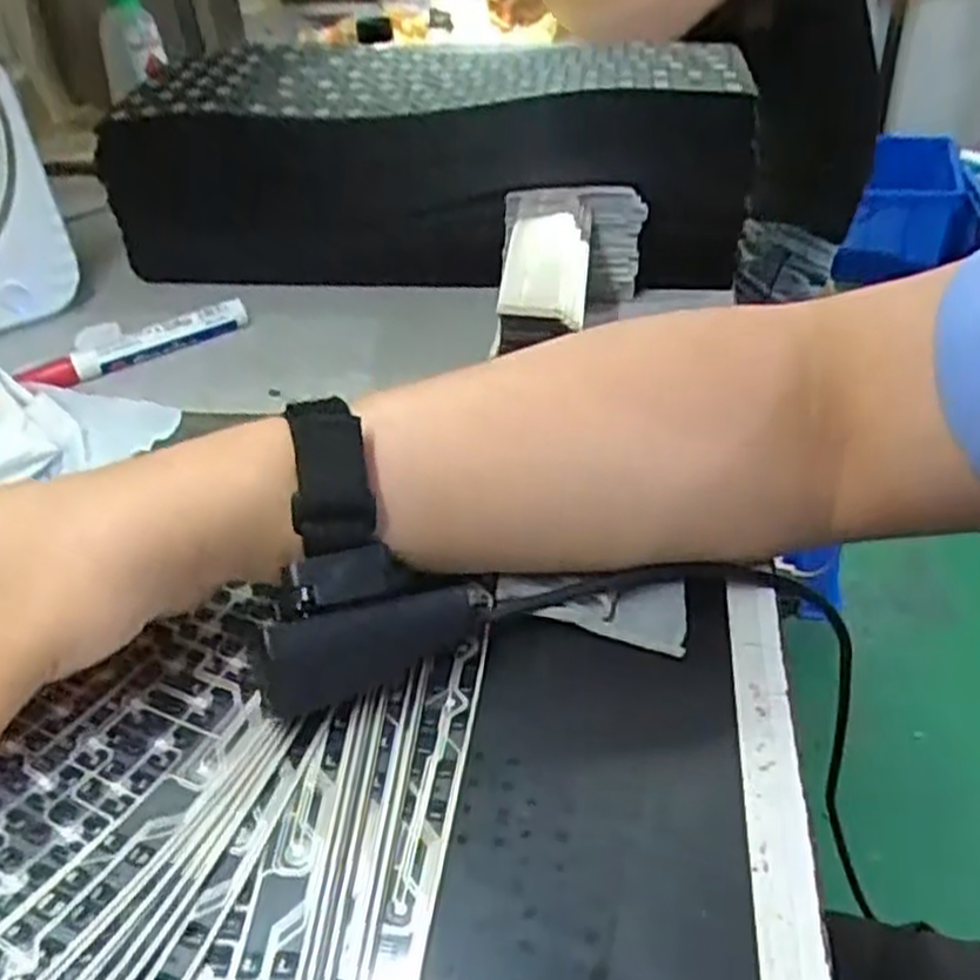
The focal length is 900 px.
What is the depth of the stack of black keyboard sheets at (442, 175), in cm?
55.3
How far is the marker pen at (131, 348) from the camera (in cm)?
50.2
